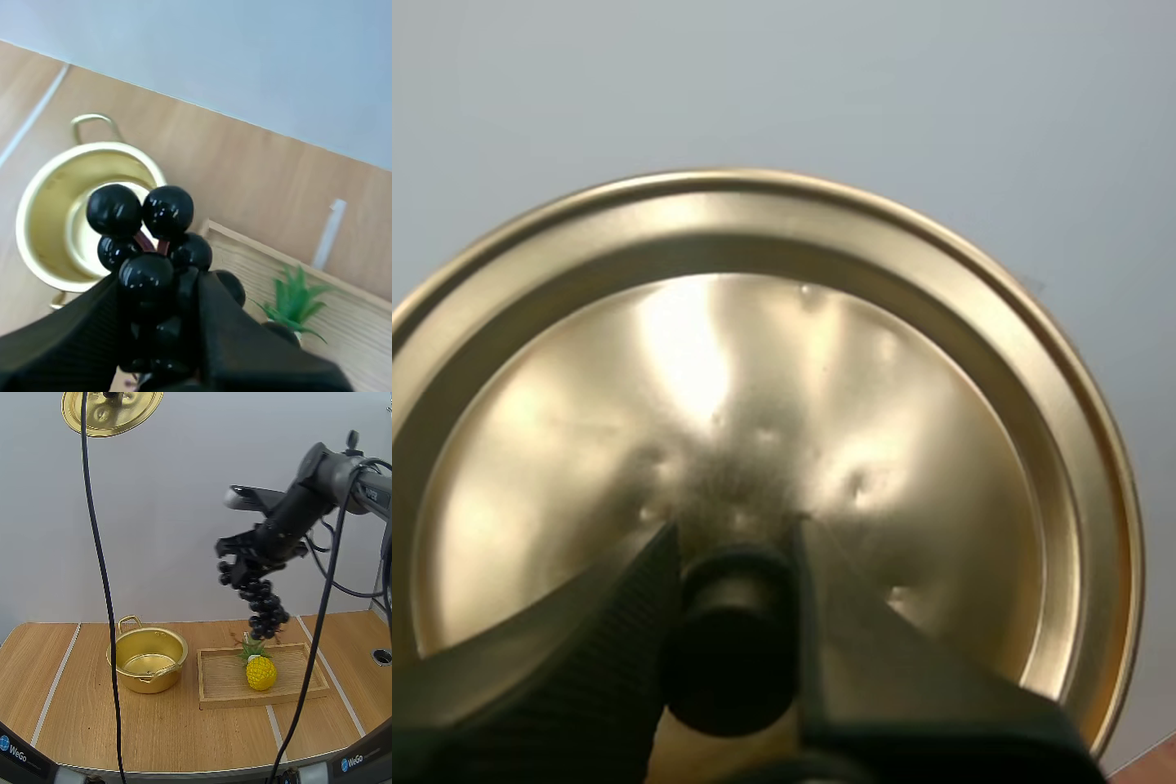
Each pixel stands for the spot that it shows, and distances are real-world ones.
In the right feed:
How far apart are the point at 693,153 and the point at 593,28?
0.211ft

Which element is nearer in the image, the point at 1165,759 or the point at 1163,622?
the point at 1163,622

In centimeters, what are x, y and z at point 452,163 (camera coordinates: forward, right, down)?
(28.0, -14.5, -10.0)

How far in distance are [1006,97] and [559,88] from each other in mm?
212

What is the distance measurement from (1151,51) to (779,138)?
0.199 metres

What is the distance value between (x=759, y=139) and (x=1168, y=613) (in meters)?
0.469

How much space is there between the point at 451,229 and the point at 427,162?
2.9cm

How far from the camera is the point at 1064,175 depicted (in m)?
0.330

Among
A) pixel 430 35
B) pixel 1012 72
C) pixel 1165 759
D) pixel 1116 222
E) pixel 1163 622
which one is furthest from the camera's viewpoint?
pixel 1165 759

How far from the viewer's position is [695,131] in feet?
0.958

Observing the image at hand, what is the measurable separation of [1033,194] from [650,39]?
0.668 ft

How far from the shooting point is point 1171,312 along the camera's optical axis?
374 mm

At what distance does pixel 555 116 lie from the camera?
28.1cm

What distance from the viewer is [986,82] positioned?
12.10 inches

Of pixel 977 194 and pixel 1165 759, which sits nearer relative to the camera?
pixel 977 194

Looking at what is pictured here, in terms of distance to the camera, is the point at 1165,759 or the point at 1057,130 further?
the point at 1165,759

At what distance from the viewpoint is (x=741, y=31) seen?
11.14 inches

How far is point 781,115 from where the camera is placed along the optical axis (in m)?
0.296

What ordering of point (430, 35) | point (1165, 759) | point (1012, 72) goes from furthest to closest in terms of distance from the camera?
point (1165, 759)
point (1012, 72)
point (430, 35)

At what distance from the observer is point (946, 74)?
303 millimetres

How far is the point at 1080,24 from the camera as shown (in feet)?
1.012

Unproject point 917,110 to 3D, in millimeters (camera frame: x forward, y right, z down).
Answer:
(306, 65, -137)

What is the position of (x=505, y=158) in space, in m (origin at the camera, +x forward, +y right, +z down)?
(0.283, -0.123, -0.103)
